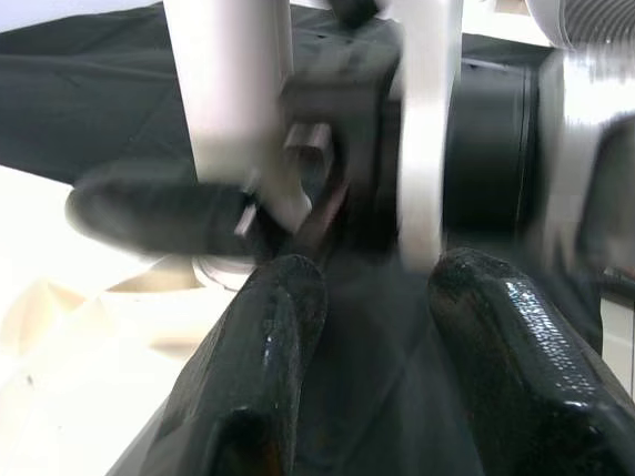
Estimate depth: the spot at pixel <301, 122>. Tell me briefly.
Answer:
Relative to the camera, the spot at pixel <301, 122> sits at a depth of 11.9 cm.
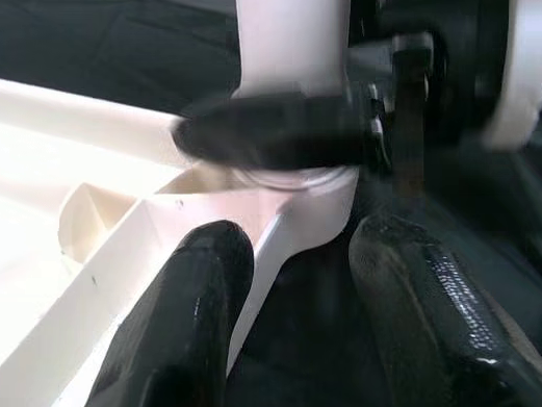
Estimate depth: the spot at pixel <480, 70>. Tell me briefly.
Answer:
Relative to the camera, the spot at pixel <480, 70> sits at a depth of 11.5 cm.
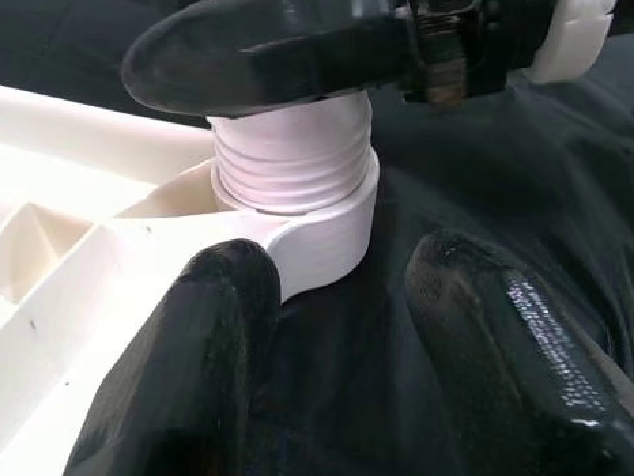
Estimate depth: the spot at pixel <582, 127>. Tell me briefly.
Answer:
Relative to the camera, the spot at pixel <582, 127> sits at a depth of 23.0 cm.
